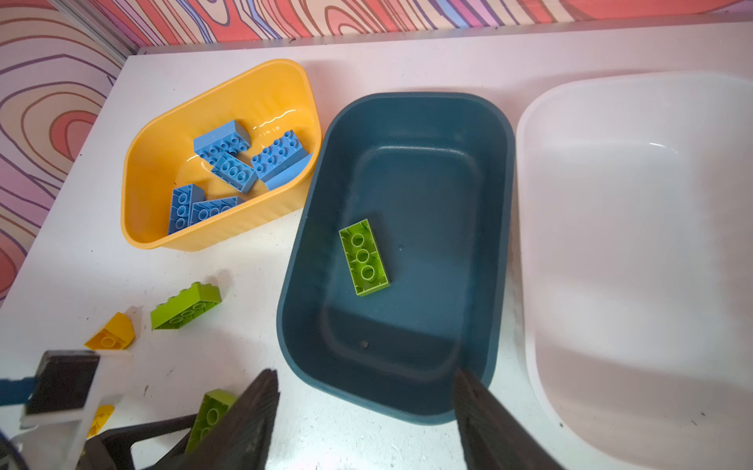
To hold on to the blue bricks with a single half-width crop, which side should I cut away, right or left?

Right.

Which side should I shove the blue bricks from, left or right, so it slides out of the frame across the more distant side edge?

Left.

